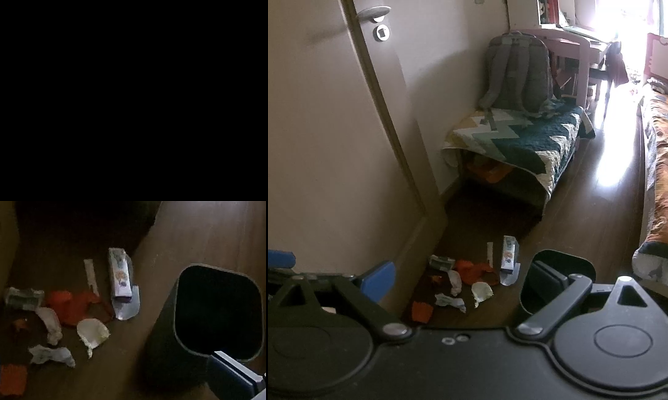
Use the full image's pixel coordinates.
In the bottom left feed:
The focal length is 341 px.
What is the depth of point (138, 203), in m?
1.206
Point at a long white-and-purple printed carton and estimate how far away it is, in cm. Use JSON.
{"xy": [119, 275], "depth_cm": 107.7}
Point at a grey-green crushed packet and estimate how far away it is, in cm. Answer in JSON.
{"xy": [23, 298], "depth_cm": 100.3}
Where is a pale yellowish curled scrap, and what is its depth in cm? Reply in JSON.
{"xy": [92, 333], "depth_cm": 100.6}
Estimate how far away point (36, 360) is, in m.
0.941
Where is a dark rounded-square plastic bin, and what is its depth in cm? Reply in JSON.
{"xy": [217, 317], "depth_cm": 96.1}
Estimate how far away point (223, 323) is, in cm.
95.5
